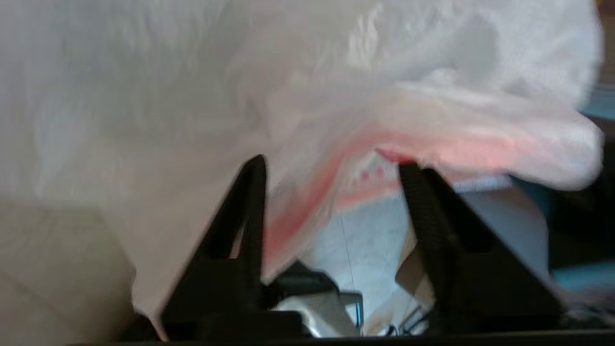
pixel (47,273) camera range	49.8 cm
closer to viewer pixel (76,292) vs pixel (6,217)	pixel (6,217)
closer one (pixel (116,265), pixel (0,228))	pixel (0,228)
